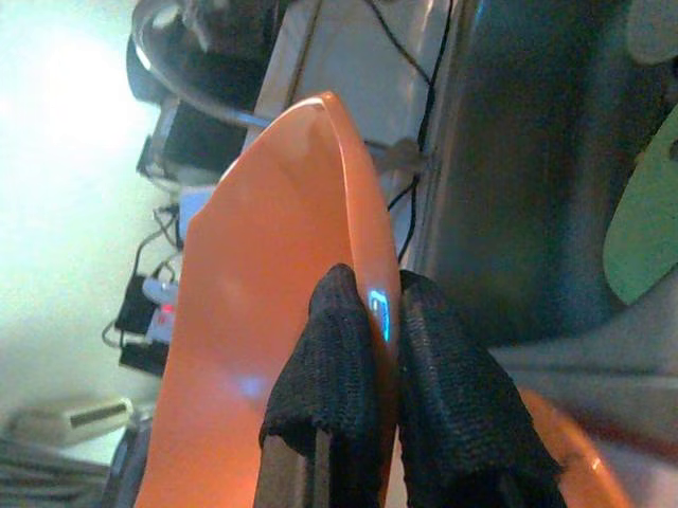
> Work out how far the point at (439,206) is from the camera's viewpoint. Measure in m. Round it. Use a full sentence.
The distance from the camera to the point at (439,206) is 0.48 m.
> Which has the lower depth value, the point at (409,92) or the point at (585,295)? Use a full sentence.
Between the point at (409,92) and the point at (585,295), the lens is nearest to the point at (585,295).
> Measure how much further back the point at (173,351) is relative to the point at (301,167). Measure in m. Round it. Use a full sentence.
Subtracting the depth of the point at (301,167) from that of the point at (173,351) gives 0.08 m.
> Depth to the point at (646,29), please. Measure in m. Round it. Use a full sentence.
The point at (646,29) has a depth from the camera of 0.41 m.
> What's the depth to the point at (301,90)? Measure in m. Round it. Use a full sentence.
In this image, the depth of the point at (301,90) is roughly 0.59 m.
